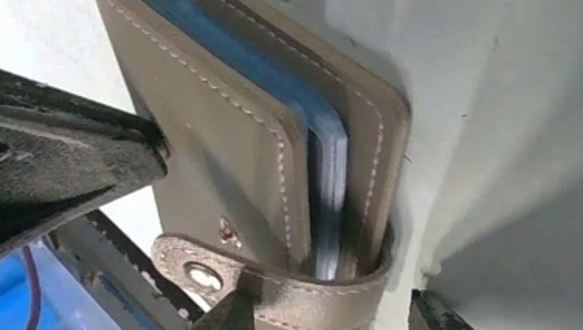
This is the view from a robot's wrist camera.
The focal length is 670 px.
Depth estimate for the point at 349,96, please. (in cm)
11.9 centimetres

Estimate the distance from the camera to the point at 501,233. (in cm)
11.4 centimetres

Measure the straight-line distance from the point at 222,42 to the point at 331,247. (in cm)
4.6 centimetres

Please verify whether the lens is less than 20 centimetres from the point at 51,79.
no

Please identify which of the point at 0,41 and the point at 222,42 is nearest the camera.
the point at 222,42

